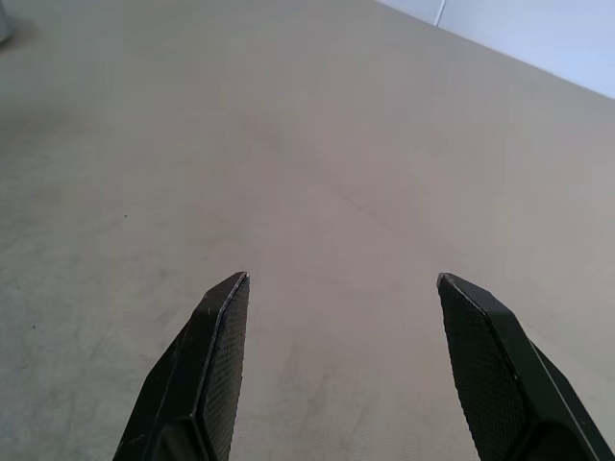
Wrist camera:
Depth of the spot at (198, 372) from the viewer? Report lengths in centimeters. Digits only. 6.8
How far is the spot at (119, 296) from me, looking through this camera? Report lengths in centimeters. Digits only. 17.7
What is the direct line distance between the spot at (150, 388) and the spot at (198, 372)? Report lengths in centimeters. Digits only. 0.9
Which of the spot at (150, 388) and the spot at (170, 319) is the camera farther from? spot at (170, 319)
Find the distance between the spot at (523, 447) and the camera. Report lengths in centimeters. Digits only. 6.4
